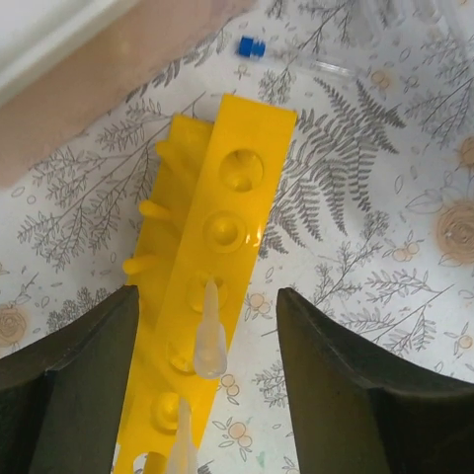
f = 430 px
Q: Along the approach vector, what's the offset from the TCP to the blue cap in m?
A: 0.207
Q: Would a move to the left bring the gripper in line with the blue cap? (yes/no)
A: no
